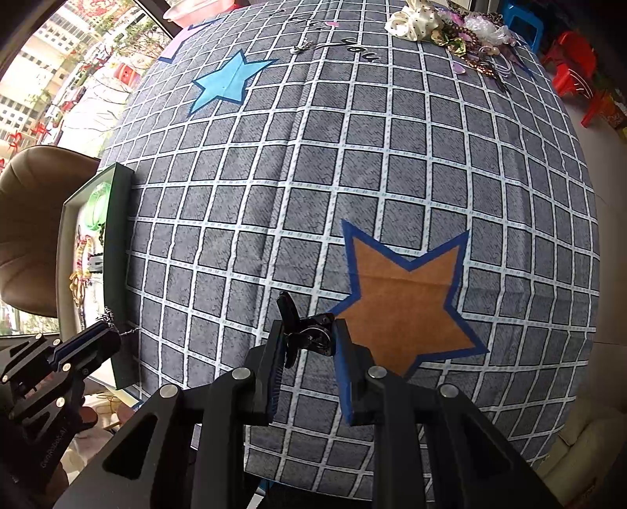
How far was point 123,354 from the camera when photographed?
0.710 feet

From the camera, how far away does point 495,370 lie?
14.8 centimetres

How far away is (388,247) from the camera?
0.180m

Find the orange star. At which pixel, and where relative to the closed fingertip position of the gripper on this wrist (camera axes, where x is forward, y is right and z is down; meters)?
(408,309), offset (0.043, 0.077, -0.005)

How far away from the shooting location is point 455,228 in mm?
169

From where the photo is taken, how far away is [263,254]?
0.657 feet

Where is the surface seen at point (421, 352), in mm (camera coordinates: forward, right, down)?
(167, 90, 67)

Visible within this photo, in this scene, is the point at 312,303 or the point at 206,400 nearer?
the point at 206,400

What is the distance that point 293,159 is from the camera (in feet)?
0.653

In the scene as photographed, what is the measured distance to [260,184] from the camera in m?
0.204

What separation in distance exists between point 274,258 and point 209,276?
0.217 feet

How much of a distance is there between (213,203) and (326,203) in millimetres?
110

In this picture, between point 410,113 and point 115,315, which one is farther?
point 115,315

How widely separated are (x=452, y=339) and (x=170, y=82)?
51.4 centimetres

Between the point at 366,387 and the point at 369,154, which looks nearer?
the point at 366,387

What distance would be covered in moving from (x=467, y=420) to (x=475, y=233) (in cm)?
16.4

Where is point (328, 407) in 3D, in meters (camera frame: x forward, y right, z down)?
(0.179, 0.018, 0.118)

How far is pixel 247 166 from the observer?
8.29 inches
